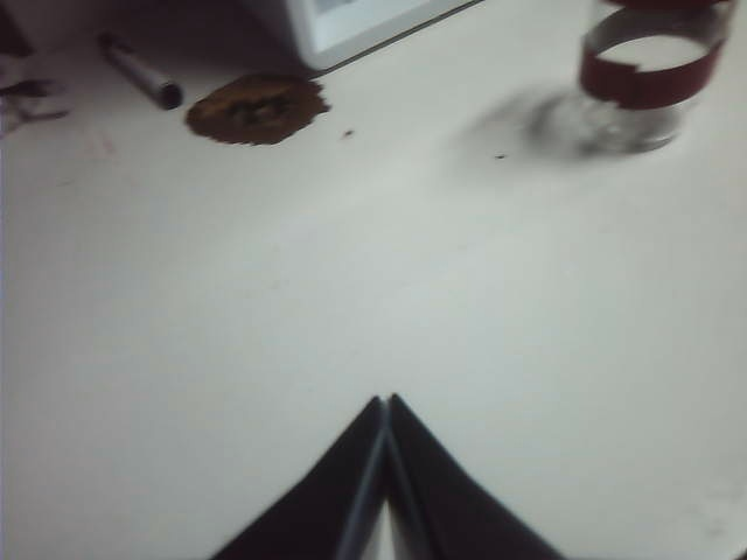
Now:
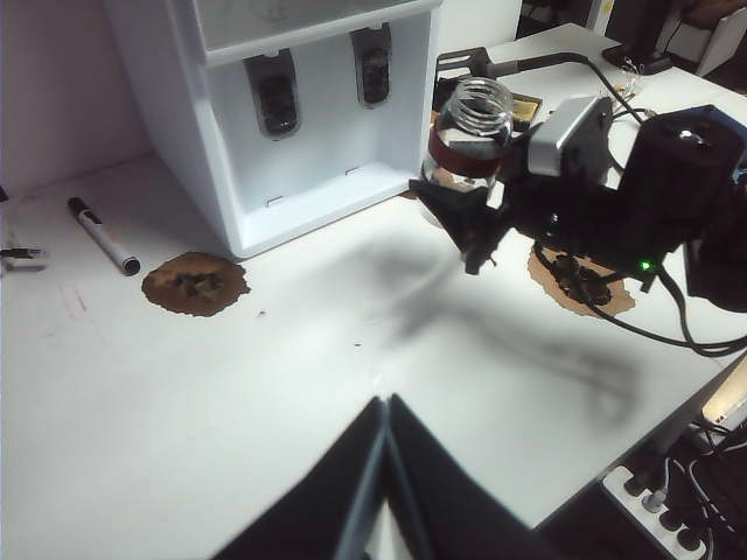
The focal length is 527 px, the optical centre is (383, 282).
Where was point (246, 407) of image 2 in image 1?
[334, 252]
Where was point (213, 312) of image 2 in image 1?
[279, 138]
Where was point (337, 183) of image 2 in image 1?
out of view
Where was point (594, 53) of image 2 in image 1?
out of view
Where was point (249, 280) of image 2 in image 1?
[327, 97]
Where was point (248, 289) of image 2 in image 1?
[326, 108]
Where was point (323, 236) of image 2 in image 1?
[431, 34]
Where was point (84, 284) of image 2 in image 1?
[113, 124]
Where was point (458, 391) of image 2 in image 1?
[694, 209]
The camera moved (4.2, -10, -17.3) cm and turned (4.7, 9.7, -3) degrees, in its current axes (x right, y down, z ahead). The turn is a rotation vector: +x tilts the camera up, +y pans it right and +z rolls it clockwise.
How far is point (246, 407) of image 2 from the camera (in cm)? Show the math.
Match in image 1: (334, 252)
Lens distortion: small
Corrected for the turn = (334, 252) rotated by (-4.7, -9.7, 3) degrees = (242, 290)
Shift in y = 290 - 407 = -117 px
Pixels from centre = 290 - 282 = 8 px
Depth = (focal length * move down - pixels from centre * move ahead) / shift = (527 * (-10) - 8 * (-17.3)) / (-117) = (-5270 - (-138.4)) / (-117) = -5131.6 / (-117) = 43.9 cm
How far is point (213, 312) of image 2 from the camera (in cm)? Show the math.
Match in image 1: (279, 138)
Lens distortion: small
Corrected for the turn = (279, 138) rotated by (-4.7, -9.7, 3) degrees = (192, 170)
Shift in y = 170 - 312 = -142 px
Pixels from centre = 170 - 282 = -112 px
Depth = (focal length * move down - pixels from centre * move ahead) / shift = (527 * (-10) - (-112) * (-17.3)) / (-142) = (-5270 - 1937.6) / (-142) = -7207.6 / (-142) = 50.8 cm
